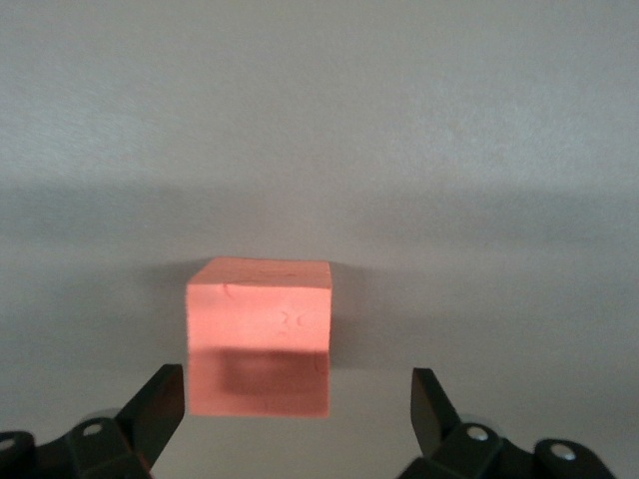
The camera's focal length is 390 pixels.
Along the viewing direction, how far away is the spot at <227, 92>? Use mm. 197 millimetres.
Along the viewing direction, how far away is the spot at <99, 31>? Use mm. 190 millimetres.
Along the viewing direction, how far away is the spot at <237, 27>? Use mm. 192 millimetres.
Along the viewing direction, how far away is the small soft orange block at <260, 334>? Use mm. 159 millimetres.
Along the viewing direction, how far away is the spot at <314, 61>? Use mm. 195 millimetres.
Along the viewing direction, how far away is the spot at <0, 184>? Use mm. 201 millimetres.
